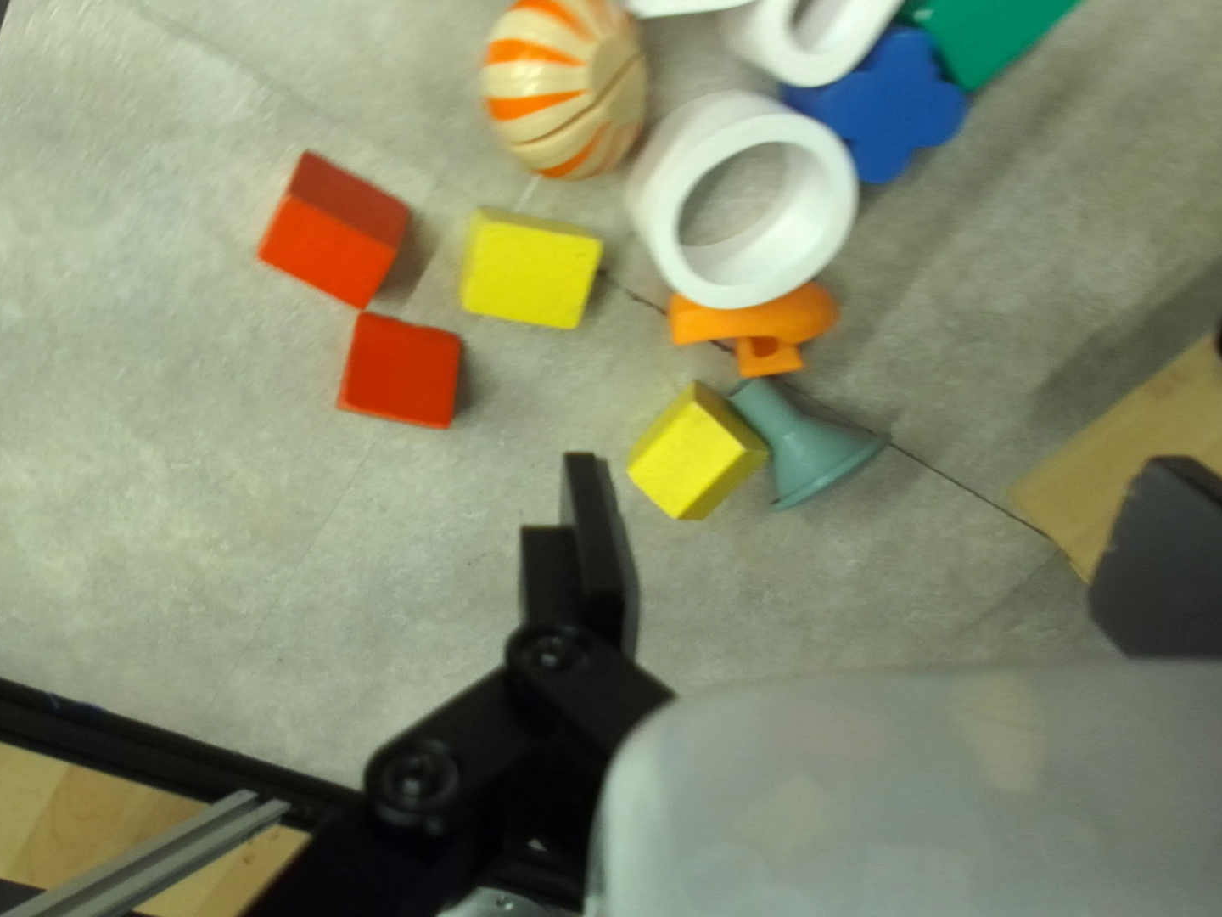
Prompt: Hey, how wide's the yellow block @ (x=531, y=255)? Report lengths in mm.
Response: 43

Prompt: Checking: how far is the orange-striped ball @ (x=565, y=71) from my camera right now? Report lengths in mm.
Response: 257

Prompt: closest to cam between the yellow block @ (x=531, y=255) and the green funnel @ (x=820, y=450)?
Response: yellow block

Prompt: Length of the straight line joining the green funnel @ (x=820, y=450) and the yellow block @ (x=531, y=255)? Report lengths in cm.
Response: 14.1

